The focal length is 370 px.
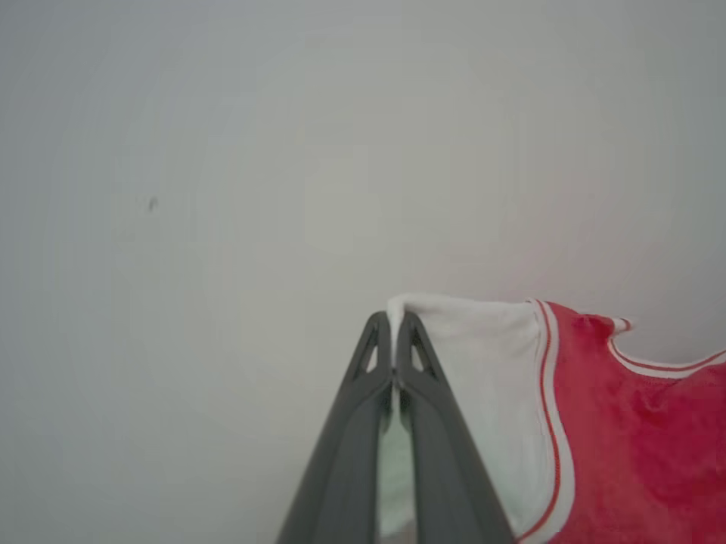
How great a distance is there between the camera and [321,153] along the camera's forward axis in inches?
8.60

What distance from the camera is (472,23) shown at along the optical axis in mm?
215

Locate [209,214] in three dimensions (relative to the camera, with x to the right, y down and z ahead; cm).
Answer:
(-8.9, -3.4, 22.5)

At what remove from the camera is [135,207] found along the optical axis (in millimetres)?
222

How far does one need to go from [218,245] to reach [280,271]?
4.0 centimetres

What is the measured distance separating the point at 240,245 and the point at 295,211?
0.040m

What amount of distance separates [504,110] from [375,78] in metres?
0.081

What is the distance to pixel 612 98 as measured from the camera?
8.81 inches

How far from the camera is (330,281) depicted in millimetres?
245

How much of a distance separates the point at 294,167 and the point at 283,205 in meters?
0.024

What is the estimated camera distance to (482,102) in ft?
0.705

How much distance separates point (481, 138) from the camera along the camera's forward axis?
22.1 cm

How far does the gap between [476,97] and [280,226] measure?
0.466 ft

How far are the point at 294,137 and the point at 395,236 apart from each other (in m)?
0.085

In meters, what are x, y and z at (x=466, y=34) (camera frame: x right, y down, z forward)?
(0.062, -0.145, 0.213)

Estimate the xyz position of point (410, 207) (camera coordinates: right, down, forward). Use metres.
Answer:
(0.030, -0.041, 0.231)

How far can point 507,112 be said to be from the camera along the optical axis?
0.714 ft

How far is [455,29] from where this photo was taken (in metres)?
0.216
